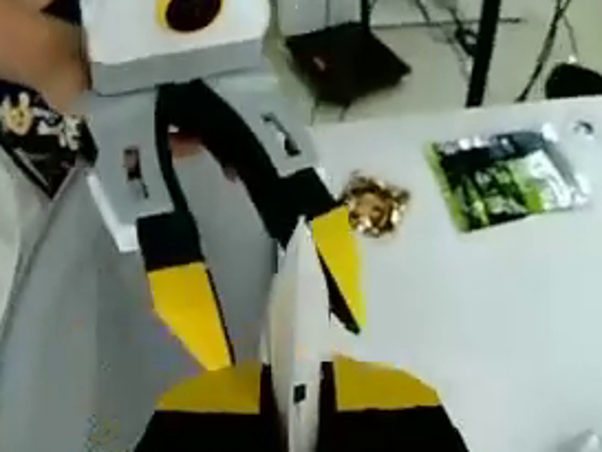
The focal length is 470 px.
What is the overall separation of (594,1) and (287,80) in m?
1.86

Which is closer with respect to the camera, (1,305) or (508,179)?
(1,305)

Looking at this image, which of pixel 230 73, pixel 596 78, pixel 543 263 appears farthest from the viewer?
pixel 596 78

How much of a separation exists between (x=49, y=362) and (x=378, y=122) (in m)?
0.40

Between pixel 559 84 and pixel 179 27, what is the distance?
1.37 m

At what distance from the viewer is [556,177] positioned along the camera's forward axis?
0.43 m

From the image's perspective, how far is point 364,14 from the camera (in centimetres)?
157.0

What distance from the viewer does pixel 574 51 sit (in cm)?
174.3

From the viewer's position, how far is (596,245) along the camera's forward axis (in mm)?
379

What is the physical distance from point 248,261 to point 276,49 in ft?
5.41

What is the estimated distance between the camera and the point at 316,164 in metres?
0.20

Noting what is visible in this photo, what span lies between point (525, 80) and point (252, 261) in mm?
1673

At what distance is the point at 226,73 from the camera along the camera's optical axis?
0.664 ft

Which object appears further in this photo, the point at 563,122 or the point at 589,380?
the point at 563,122

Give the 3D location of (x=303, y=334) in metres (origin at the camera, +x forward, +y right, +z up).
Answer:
(0.088, 0.000, -0.021)

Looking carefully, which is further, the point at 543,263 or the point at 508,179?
the point at 508,179

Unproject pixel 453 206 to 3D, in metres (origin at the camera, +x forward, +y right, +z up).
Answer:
(0.424, 0.143, 0.016)

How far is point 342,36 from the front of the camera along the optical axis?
1768mm

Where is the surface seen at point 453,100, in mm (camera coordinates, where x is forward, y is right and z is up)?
(1613, 565, 453)

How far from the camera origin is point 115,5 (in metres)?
0.15

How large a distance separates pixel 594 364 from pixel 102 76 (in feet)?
1.29

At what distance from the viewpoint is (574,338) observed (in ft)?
1.09

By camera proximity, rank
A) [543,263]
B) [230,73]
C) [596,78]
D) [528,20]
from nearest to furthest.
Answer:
[230,73] < [543,263] < [596,78] < [528,20]
